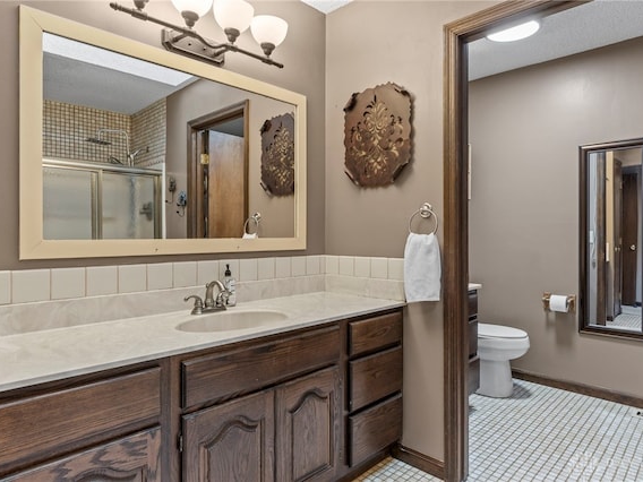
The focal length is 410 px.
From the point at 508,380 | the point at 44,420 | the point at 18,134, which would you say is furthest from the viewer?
the point at 508,380

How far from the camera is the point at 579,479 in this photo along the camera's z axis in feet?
6.18

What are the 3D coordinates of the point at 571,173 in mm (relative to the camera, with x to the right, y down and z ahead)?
(1830, -493, 2969)

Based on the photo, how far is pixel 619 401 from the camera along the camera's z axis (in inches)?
108

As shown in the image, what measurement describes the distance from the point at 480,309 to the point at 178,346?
2.81m

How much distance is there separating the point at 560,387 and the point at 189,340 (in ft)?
9.36

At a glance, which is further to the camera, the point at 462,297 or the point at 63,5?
the point at 462,297

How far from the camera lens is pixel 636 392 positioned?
106 inches

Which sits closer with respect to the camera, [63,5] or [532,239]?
[63,5]

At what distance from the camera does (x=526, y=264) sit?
125 inches

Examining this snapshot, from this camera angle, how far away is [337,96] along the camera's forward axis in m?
2.42

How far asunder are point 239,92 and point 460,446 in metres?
2.02

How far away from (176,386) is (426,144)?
1535mm

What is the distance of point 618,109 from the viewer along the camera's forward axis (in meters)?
2.75

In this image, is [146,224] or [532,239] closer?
[146,224]

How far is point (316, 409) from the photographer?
168 cm

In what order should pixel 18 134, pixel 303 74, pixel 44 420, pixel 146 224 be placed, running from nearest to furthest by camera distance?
pixel 44 420 → pixel 18 134 → pixel 146 224 → pixel 303 74

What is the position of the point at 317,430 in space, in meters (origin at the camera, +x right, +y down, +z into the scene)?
(-0.02, 0.78, 1.68)

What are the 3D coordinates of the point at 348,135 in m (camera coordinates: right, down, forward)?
(0.15, -0.60, 2.34)

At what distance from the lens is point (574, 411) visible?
2633 mm

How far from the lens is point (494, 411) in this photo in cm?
265

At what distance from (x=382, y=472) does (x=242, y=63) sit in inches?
84.1

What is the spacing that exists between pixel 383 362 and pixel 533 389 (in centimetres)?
171
